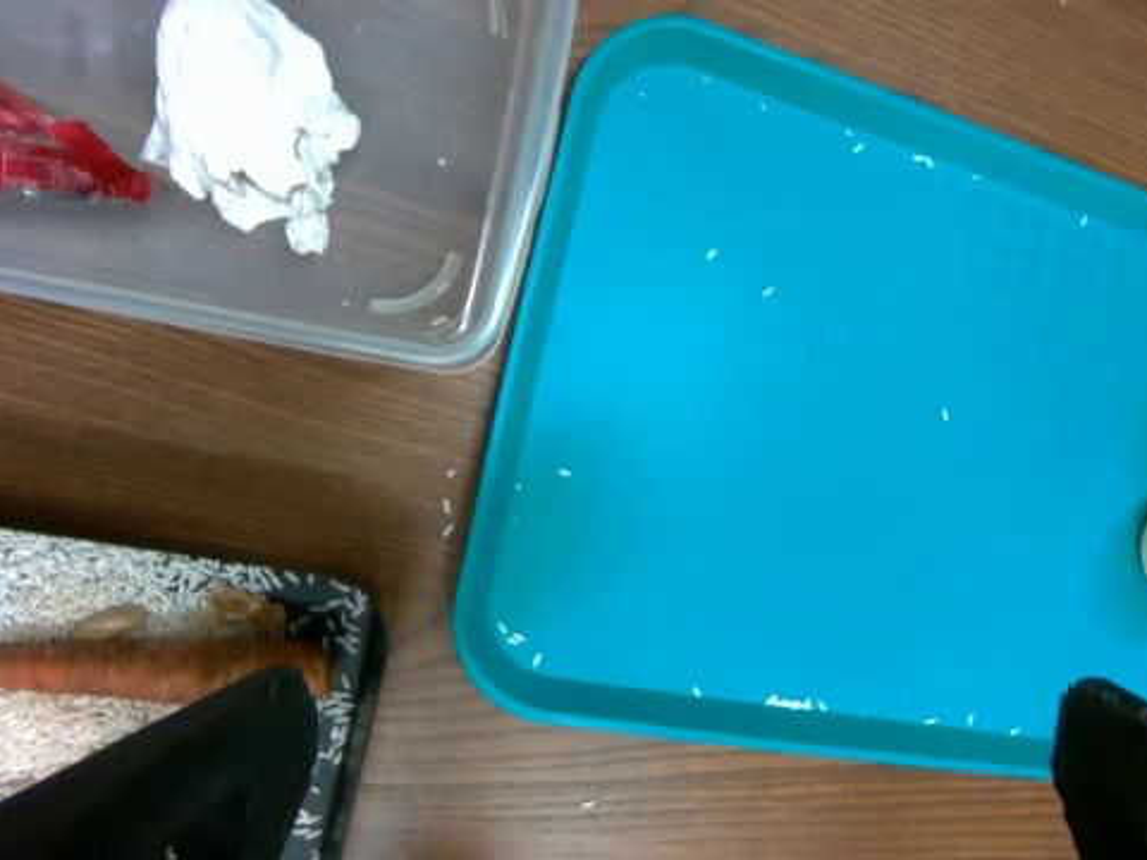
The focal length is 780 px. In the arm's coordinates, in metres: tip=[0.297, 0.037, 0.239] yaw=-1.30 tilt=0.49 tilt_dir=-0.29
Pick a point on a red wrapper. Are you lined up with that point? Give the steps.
Red wrapper: at (20, 144)
Where the gripper would land: (529, 482)
Offset right in the picture: about -0.164 m
Offset up in the picture: about 0.116 m
Picture right, in the arm's axes = (cos(yaw), sin(yaw)) = (cos(-1.30), sin(-1.30)) = (0.267, -0.964)
Picture up, in the arm's axes = (-sin(yaw), cos(yaw)) = (0.964, 0.267)
Move = offset right * picture right + offset up * picture up = -0.164 * (0.267, -0.964) + 0.116 * (0.964, 0.267) = (0.068, 0.189) m
New position = tip + move = (0.297, 0.037) + (0.068, 0.189) = (0.365, 0.226) m
Distance to move = sqrt(0.068^2 + 0.189^2) = 0.201 m
Lined up (within 0.02 m)? 0.201 >= 0.02, so no
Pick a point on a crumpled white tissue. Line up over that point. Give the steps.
Crumpled white tissue: at (244, 108)
Where the gripper would land: (529, 482)
Offset right in the picture: about -0.097 m
Offset up in the picture: about 0.132 m
Picture right, in the arm's axes = (cos(yaw), sin(yaw)) = (cos(-1.30), sin(-1.30)) = (0.267, -0.964)
Picture up, in the arm's axes = (-sin(yaw), cos(yaw)) = (0.964, 0.267)
Move = offset right * picture right + offset up * picture up = -0.097 * (0.267, -0.964) + 0.132 * (0.964, 0.267) = (0.101, 0.129) m
New position = tip + move = (0.297, 0.037) + (0.101, 0.129) = (0.398, 0.166) m
Distance to move = sqrt(0.101^2 + 0.129^2) = 0.164 m
Lined up already (within 0.02 m)? 0.164 >= 0.02, so no
